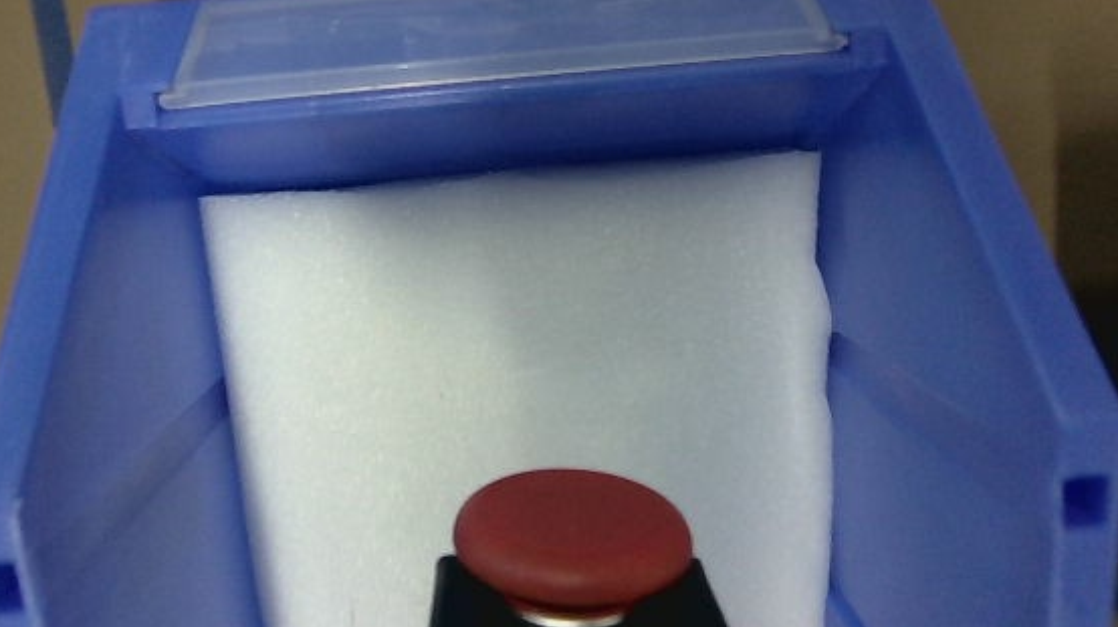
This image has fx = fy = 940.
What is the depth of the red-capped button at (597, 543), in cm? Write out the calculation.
True size ≈ 3.6 cm
Edge pixels: (455, 543), (691, 543)
Size in pixels = 691 − 455 = 236 px
Depth = focal length × true size ÷ size in pixels = 940 × 3.6 ÷ 236 = 14.3 cm
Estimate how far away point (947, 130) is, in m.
0.19
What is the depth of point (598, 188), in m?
0.25
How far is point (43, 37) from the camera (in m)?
0.28
